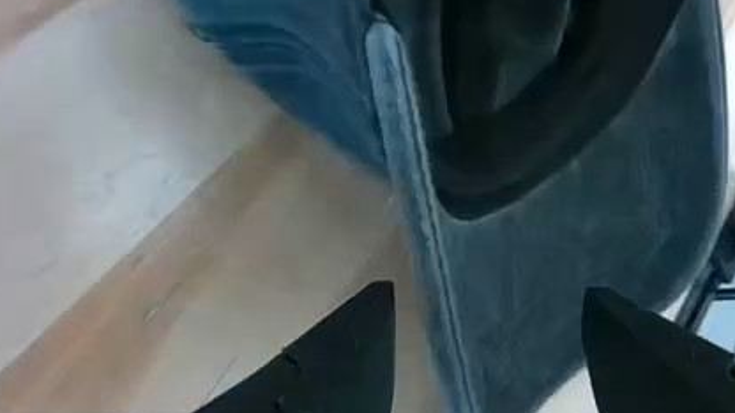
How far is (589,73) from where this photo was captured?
175mm

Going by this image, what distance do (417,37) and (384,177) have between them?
0.042m

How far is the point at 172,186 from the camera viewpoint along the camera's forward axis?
0.468 feet

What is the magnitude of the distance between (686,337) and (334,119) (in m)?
0.099

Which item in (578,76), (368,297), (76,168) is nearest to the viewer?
(368,297)

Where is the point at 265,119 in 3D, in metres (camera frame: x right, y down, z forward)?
(-0.026, -0.023, 0.154)

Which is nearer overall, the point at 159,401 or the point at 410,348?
the point at 159,401

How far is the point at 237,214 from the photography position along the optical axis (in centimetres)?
15.2

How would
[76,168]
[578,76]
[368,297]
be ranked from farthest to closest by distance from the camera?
1. [578,76]
2. [76,168]
3. [368,297]

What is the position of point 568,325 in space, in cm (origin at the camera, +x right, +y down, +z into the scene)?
(7.6, 4.5, 20.8)

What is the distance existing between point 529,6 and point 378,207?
76 mm

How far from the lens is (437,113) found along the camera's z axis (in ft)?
0.545

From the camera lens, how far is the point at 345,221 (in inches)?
6.66

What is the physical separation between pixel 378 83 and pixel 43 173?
0.239 feet

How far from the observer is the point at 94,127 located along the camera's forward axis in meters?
0.133

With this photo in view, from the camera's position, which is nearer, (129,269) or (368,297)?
(368,297)

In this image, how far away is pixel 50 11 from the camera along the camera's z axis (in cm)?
12.7

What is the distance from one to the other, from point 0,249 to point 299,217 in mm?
66

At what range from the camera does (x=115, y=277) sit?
0.137m

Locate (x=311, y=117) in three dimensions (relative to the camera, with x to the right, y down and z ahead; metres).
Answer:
(-0.014, -0.023, 0.153)

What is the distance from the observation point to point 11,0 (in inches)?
4.88

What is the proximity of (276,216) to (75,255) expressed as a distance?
0.047 m

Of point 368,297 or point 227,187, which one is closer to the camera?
point 368,297
